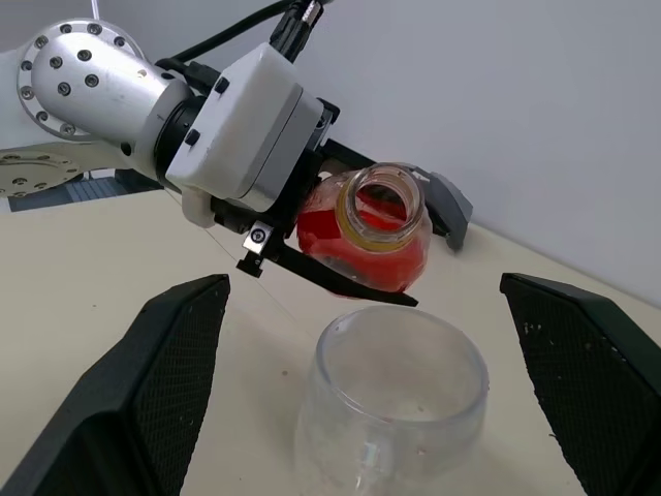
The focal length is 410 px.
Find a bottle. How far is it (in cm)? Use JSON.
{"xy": [364, 224], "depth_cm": 14.6}
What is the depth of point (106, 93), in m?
0.165
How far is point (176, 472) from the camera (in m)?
0.069
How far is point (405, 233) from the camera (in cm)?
14.9
